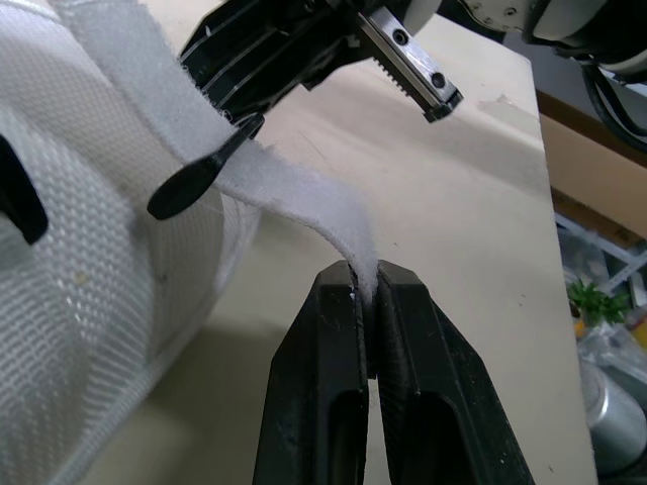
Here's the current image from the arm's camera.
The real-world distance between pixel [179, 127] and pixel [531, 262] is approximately 186 millimetres.
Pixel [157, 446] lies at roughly 91 millimetres from the camera.
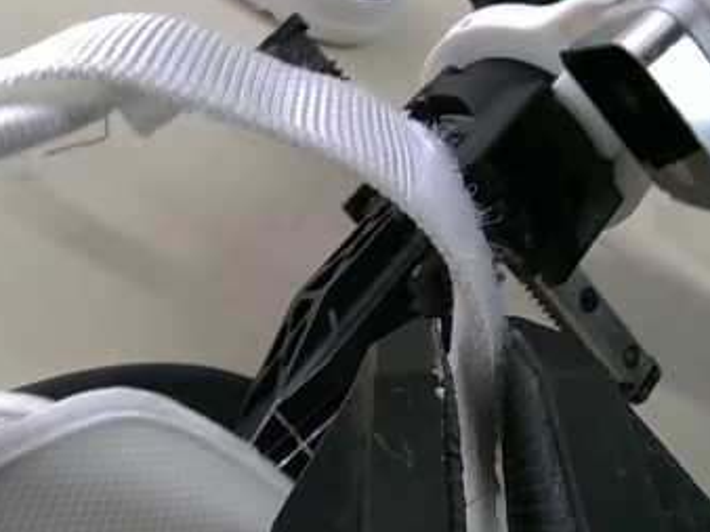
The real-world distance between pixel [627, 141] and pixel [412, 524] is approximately 130 millimetres.
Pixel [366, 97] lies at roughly 82 millimetres from the camera.
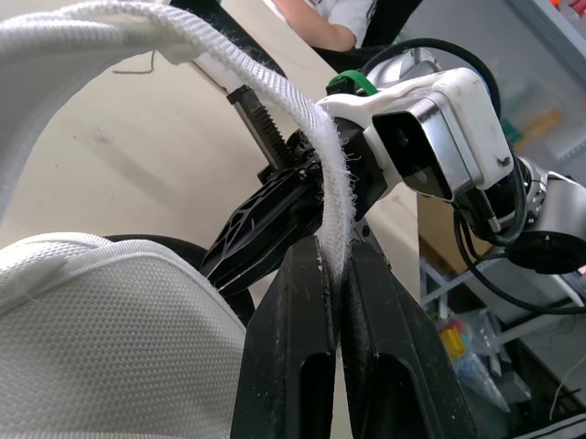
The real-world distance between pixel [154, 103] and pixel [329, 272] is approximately 217 millimetres.
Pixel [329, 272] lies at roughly 80 millimetres from the camera.
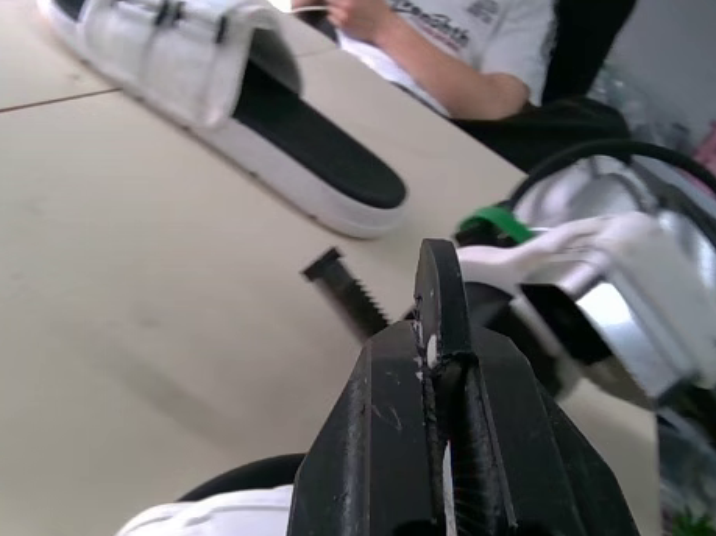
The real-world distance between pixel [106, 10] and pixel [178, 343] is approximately 220 millimetres.
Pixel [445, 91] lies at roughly 985 millimetres from the camera.
